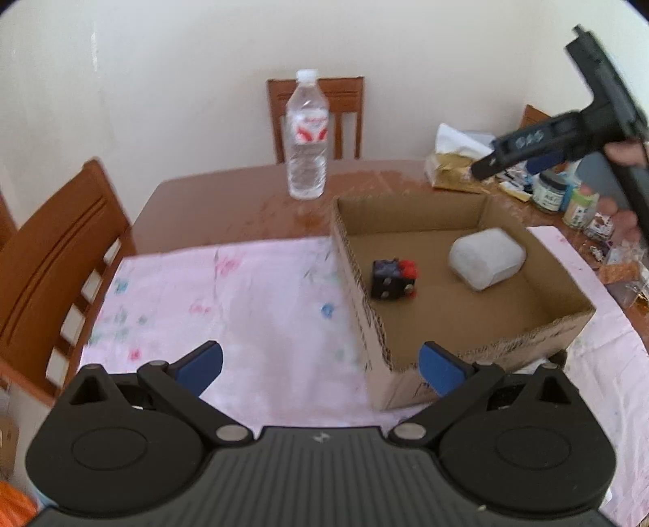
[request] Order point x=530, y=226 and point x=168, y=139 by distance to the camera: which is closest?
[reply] Point x=530, y=226
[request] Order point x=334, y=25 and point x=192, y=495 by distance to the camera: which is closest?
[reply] Point x=192, y=495
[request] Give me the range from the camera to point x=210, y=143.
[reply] 1156mm
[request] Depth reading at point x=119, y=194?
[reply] 1203mm
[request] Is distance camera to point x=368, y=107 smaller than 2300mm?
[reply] Yes
